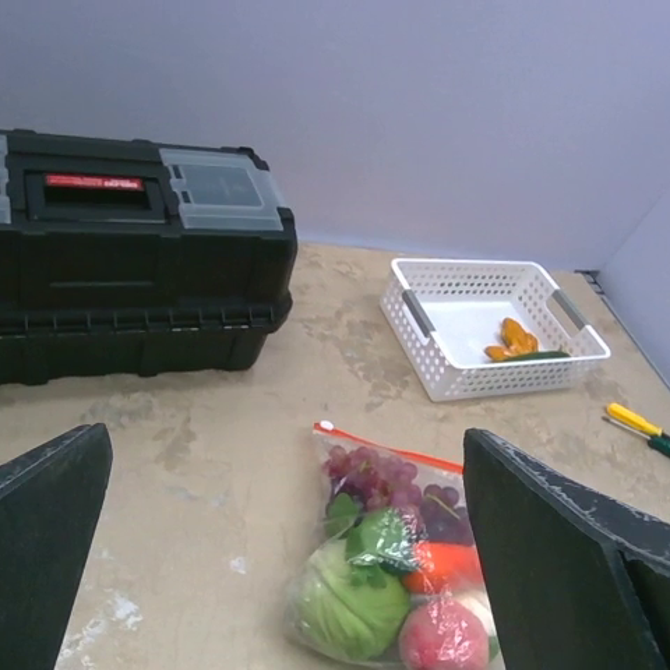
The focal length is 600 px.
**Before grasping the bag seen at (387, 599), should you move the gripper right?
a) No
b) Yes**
b)

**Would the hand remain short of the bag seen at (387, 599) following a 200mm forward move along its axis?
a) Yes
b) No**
b)

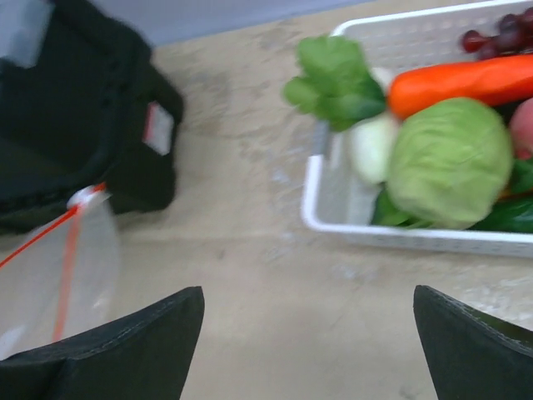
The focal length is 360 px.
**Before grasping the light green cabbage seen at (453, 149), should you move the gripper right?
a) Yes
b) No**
a)

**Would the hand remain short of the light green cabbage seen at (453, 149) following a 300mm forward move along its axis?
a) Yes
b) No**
b)

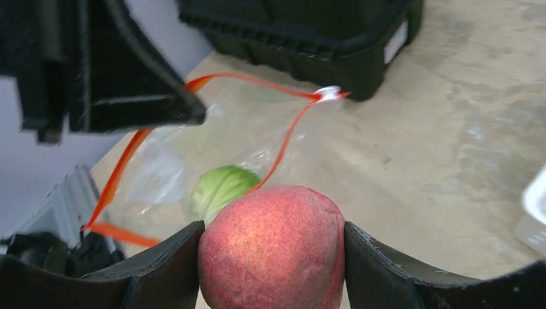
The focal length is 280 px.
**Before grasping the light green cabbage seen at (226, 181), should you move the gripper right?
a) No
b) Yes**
a)

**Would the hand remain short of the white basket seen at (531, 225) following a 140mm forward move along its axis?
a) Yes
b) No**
b)

